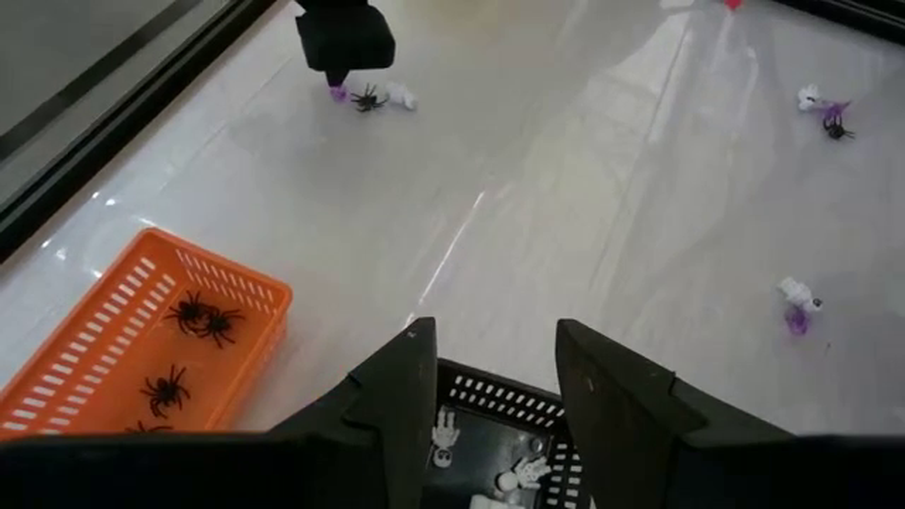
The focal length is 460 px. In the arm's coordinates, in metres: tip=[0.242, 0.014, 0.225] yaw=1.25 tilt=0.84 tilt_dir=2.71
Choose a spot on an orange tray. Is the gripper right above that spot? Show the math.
Orange tray: at (118, 345)
Spot straight below the gripper: (432, 442)
Error right in the picture ≈ -0.214 m
Error up in the picture ≈ 0.054 m
Picture right, in the arm's axes = (cos(yaw), sin(yaw)) = (cos(1.25), sin(1.25)) = (0.315, 0.949)
Picture up, in the arm's axes = (-sin(yaw), cos(yaw)) = (-0.949, 0.315)
Move = error right · picture right + error up · picture up = -0.214 · (0.315, 0.949) + 0.054 · (-0.949, 0.315) = (-0.119, -0.186) m
Target = tip + move = (0.242, 0.014) + (-0.119, -0.186) = (0.123, -0.172) m
Length of the move = √((-0.119)² + (-0.186)²) = 0.221 m
Lined up (within 0.02 m)? 0.221 ≥ 0.02, so no
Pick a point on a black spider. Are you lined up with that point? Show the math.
Black spider: at (164, 393)
Spot straight below the gripper: (432, 442)
Error right in the picture ≈ -0.181 m
Error up in the picture ≈ 0.026 m
Picture right, in the arm's axes = (cos(yaw), sin(yaw)) = (cos(1.25), sin(1.25)) = (0.315, 0.949)
Picture up, in the arm's axes = (-sin(yaw), cos(yaw)) = (-0.949, 0.315)
Move = error right · picture right + error up · picture up = -0.181 · (0.315, 0.949) + 0.026 · (-0.949, 0.315) = (-0.082, -0.164) m
Target = tip + move = (0.242, 0.014) + (-0.082, -0.164) = (0.160, -0.150) m
Length of the move = √((-0.082)² + (-0.164)²) = 0.183 m
Lined up (within 0.02 m)? 0.183 ≥ 0.02, so no
